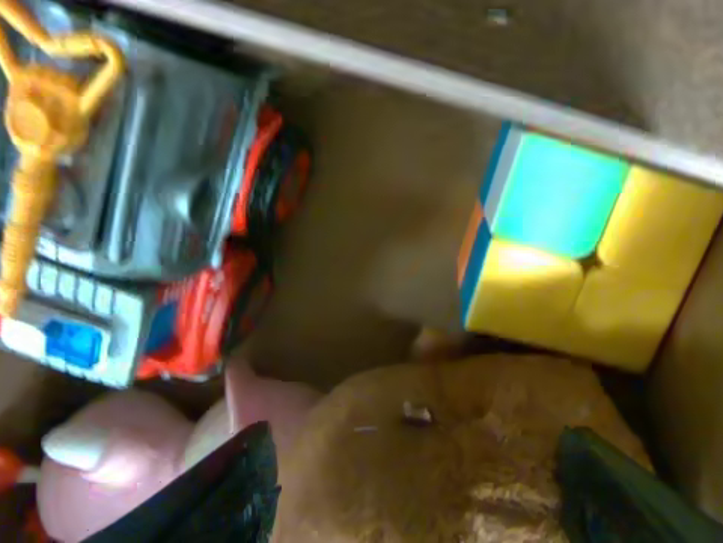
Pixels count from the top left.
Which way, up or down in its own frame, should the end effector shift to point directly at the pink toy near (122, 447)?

down

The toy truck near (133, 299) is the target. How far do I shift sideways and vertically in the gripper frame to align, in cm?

left by 6.2 cm; up by 2.2 cm

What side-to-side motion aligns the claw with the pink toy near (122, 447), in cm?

left by 9.3 cm

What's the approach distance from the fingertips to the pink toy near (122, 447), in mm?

41 mm

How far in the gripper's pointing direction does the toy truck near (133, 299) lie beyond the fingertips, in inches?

0.8 in

